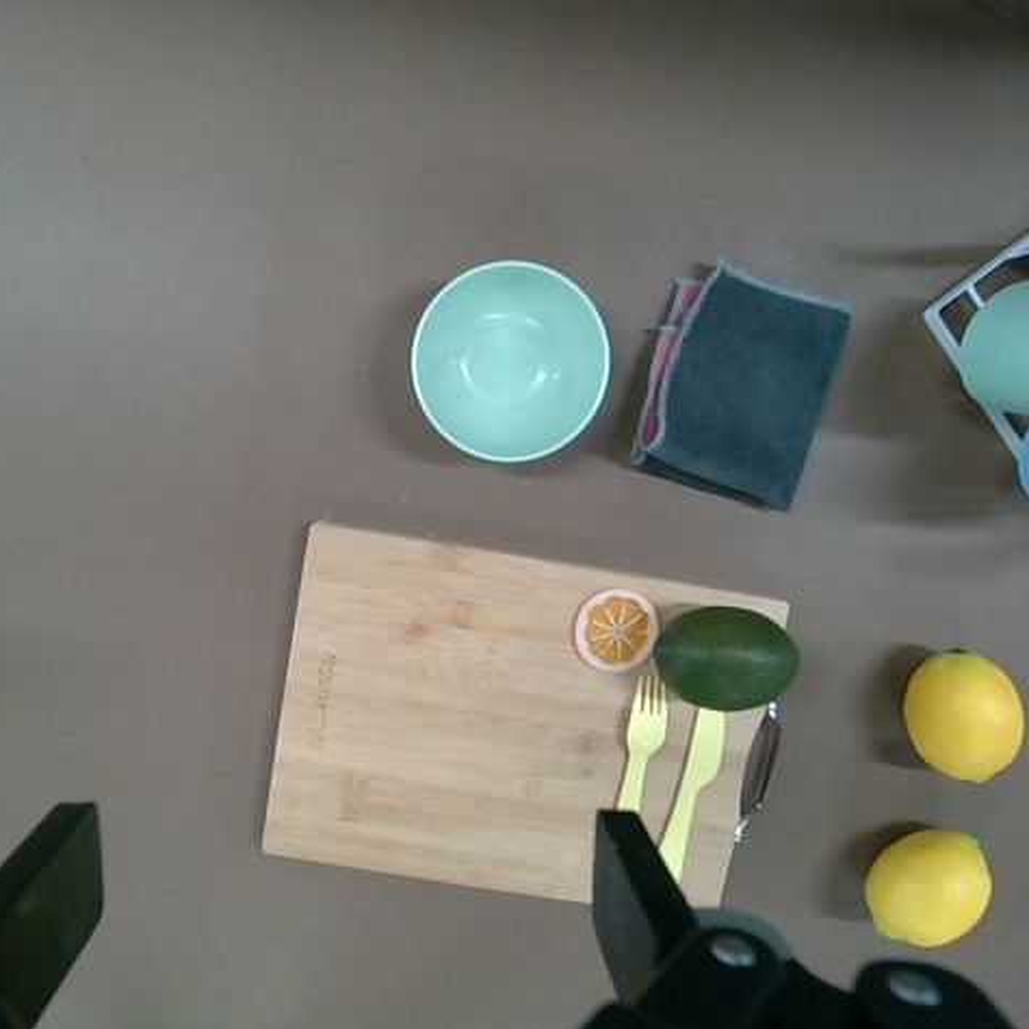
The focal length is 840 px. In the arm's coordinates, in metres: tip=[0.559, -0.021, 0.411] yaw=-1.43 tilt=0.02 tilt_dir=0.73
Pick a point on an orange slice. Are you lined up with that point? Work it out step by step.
Orange slice: at (614, 627)
Spot straight below the gripper: (394, 551)
Error right in the picture ≈ 0.147 m
Error up in the picture ≈ -0.053 m
Picture right, in the arm's axes = (cos(yaw), sin(yaw)) = (cos(-1.43), sin(-1.43)) = (0.140, -0.990)
Picture up, in the arm's axes = (-sin(yaw), cos(yaw)) = (0.990, 0.140)
Move = error right × picture right + error up × picture up = 0.147 × (0.140, -0.990) + (-0.053) × (0.990, 0.140) = (-0.032, -0.153) m
New position = tip + move = (0.559, -0.021) + (-0.032, -0.153) = (0.527, -0.174) m
Distance to move = √((-0.032)² + (-0.153)²) = 0.156 m
Lined up (within 0.02 m)? 0.156 ≥ 0.02, so no
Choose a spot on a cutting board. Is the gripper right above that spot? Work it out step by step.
Cutting board: at (451, 748)
Spot straight below the gripper: (394, 551)
Error right in the picture ≈ 0.037 m
Error up in the picture ≈ -0.139 m
Picture right, in the arm's axes = (cos(yaw), sin(yaw)) = (cos(-1.43), sin(-1.43)) = (0.140, -0.990)
Picture up, in the arm's axes = (-sin(yaw), cos(yaw)) = (0.990, 0.140)
Move = error right × picture right + error up × picture up = 0.037 × (0.140, -0.990) + (-0.139) × (0.990, 0.140) = (-0.132, -0.056) m
New position = tip + move = (0.559, -0.021) + (-0.132, -0.056) = (0.427, -0.077) m
Distance to move = √((-0.132)² + (-0.056)²) = 0.143 m
Lined up (within 0.02 m)? 0.143 ≥ 0.02, so no
